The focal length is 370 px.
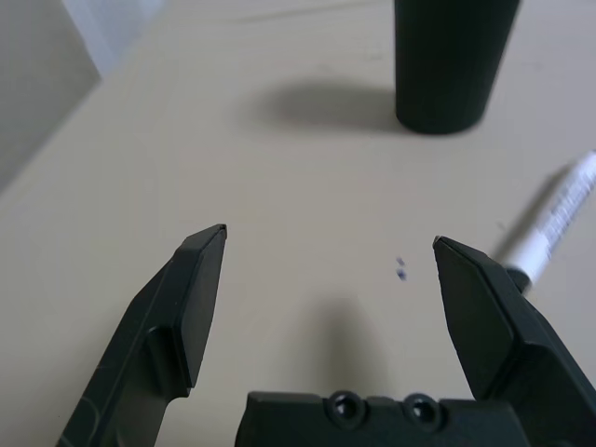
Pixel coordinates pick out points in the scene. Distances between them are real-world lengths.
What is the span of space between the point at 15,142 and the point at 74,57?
0.900 ft

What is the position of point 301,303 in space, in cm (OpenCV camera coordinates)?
(0.2, 4.3, 20.4)

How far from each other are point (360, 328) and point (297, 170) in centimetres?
14.6

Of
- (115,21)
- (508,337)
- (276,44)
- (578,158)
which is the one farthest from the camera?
(115,21)

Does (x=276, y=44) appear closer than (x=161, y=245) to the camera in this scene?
No

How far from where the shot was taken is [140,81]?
0.513m

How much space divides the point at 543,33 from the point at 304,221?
0.336 m

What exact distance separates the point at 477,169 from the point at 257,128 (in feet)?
0.653

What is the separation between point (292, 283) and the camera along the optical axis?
21.5 cm

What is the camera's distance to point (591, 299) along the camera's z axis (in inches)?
6.83

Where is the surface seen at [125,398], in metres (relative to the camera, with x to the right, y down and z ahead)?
(-0.031, 0.031, 0.066)

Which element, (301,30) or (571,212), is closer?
(571,212)

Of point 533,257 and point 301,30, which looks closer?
point 533,257

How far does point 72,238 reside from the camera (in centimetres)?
28.9

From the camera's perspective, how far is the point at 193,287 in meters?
0.089

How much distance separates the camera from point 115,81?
53.6 cm

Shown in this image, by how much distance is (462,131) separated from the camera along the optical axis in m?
0.282

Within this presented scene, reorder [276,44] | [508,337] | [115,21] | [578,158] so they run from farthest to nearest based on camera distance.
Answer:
[115,21] → [276,44] → [578,158] → [508,337]

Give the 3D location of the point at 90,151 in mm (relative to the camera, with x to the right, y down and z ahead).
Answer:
(-221, -80, 388)

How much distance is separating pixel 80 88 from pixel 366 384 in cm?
103.3

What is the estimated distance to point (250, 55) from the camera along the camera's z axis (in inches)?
19.54

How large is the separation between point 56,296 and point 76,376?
0.074 m

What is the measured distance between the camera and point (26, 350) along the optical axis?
0.723ft
